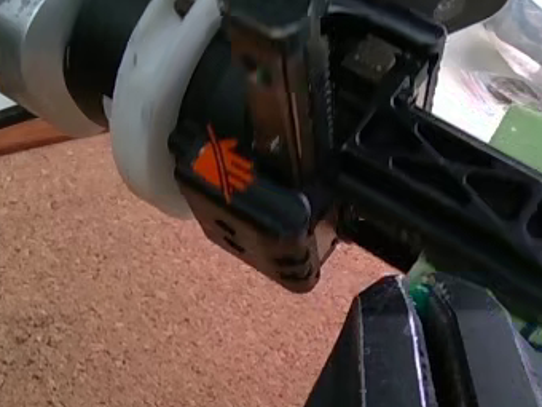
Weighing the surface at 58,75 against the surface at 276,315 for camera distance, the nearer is the surface at 58,75.
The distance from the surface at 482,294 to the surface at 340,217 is 2.1 inches.
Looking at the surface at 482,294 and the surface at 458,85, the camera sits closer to the surface at 482,294.
